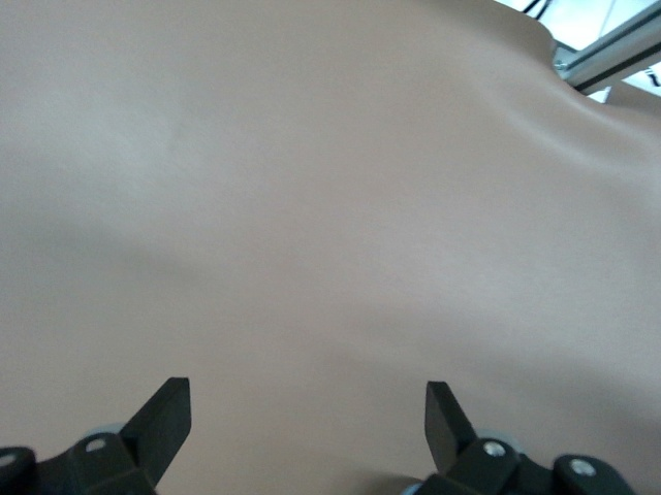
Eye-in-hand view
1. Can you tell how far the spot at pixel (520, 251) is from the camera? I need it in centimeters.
I'd say 48.3 cm.
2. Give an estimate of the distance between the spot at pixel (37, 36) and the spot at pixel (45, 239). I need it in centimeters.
It comes to 22.0 cm.
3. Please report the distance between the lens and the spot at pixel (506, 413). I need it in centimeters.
49.3 cm from the camera.
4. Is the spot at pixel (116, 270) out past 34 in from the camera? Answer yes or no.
no
